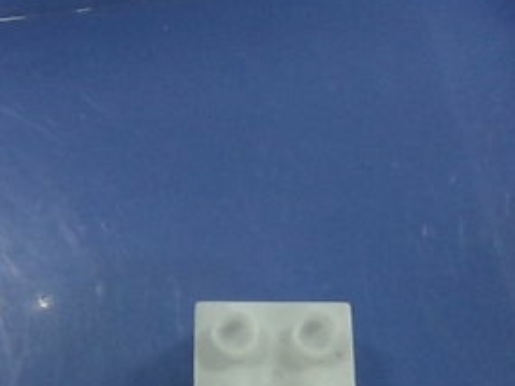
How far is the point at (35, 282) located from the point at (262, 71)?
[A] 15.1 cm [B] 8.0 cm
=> [B]
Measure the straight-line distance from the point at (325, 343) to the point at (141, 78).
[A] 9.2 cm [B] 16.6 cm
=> [A]
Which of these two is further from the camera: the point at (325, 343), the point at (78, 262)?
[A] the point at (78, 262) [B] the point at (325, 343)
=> [A]
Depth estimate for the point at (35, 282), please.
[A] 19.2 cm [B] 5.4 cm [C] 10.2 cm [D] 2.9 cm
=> [A]
